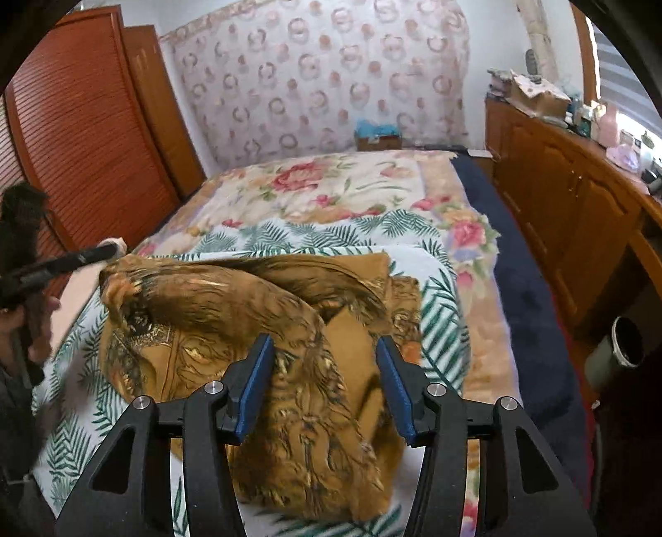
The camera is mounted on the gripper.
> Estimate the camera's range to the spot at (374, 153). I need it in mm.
1186
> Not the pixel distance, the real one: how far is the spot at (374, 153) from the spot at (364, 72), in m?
0.818
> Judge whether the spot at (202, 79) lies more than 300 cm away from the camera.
no
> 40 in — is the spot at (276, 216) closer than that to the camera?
yes
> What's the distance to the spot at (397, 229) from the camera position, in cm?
58.1
